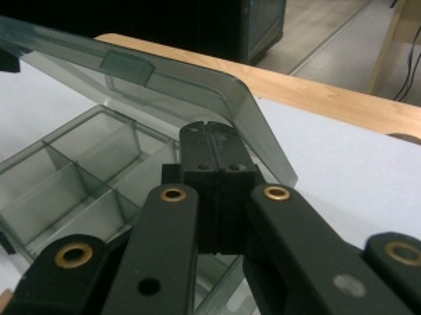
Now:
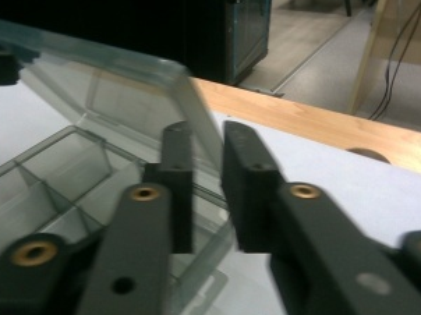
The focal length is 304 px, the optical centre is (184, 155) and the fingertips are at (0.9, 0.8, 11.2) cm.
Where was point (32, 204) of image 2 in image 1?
[64, 185]
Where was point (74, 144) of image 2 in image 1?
[102, 124]
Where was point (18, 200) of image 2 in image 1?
[50, 181]
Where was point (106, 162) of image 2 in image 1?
[137, 144]
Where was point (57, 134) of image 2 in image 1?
[84, 114]
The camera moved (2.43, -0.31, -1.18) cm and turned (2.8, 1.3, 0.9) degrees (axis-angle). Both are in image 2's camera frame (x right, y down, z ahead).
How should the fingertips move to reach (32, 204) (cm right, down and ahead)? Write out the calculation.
In image 1: (64, 185)
Lens distortion: small
Without the rotation = (64, 185) rotated by (-2.8, -1.3, -0.9) degrees = (56, 202)
Parallax in x = 56 - 32 = 24 px
Pixels from centre = 56 - 184 = -128 px
Depth = (focal length * move right - pixels from centre * move ahead) / parallax = (304 * 2.43 - (-128) * (-1.18)) / 24 = (738.72 - 151.04) / 24 = 587.68 / 24 = 24.5 cm
Right of the camera = (x - centre x) * depth / focal length = (32 - 184) * 24.5 / 304 = -12.2 cm
Down from the camera = (y - centre y) * depth / focal length = (204 - 155) * 24.5 / 304 = 3.9 cm
From the fingertips = (right, down, depth) - fingertips = (-12.2, 3.9, 24.5) - (0.9, 0.8, 11.2) = (-13.1, 3.1, 13.3) cm
Between the fingers? no
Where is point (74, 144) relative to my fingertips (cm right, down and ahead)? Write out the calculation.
In image 1: (102, 124)
Lens distortion: small
Without the rotation = (102, 124) rotated by (-2.8, -1.3, -0.9) degrees = (95, 140)
Parallax in x = 95 - 74 = 21 px
Pixels from centre = 95 - 184 = -89 px
Depth = (focal length * move right - pixels from centre * move ahead) / parallax = (304 * 2.43 - (-89) * (-1.18)) / 21 = (738.72 - 105.02) / 21 = 633.7 / 21 = 30.2 cm
Right of the camera = (x - centre x) * depth / focal length = (74 - 184) * 30.2 / 304 = -10.9 cm
Down from the camera = (y - centre y) * depth / focal length = (144 - 155) * 30.2 / 304 = -1.1 cm
From the fingertips = (right, down, depth) - fingertips = (-10.9, -1.1, 30.2) - (0.9, 0.8, 11.2) = (-11.8, -1.9, 19.0) cm
Between the fingers? no
